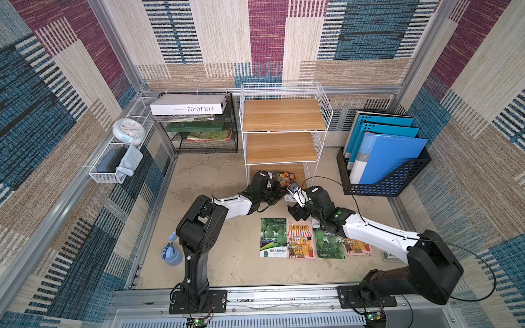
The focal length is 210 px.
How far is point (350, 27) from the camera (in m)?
0.78
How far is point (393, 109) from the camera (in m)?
1.03
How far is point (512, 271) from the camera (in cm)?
56.8
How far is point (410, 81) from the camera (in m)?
0.92
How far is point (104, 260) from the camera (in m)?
0.73
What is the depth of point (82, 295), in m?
0.64
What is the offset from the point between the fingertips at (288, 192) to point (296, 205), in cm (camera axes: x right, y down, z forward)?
1.3, 3.2, -16.8
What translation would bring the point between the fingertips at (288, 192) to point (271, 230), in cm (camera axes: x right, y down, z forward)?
-7.7, 16.8, -3.2
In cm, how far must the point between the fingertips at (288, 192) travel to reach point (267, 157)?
19.9
